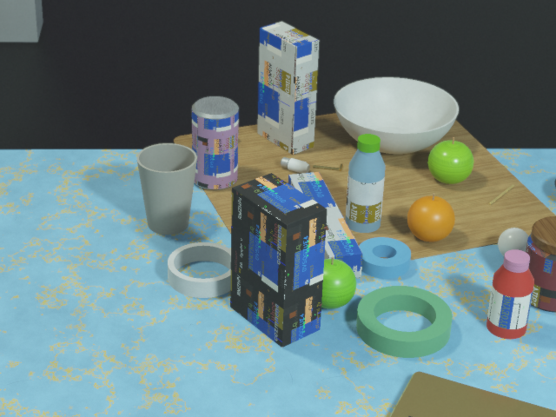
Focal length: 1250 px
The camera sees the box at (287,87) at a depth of 185 centimeters.
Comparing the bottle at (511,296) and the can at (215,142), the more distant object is the can.
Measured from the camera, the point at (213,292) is 157 centimeters away.
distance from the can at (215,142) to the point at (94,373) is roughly 44 centimeters
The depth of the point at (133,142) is 340 centimeters.
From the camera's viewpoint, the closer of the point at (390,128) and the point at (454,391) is the point at (454,391).
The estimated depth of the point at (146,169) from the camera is 164 centimeters.
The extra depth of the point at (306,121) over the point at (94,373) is 44 centimeters.
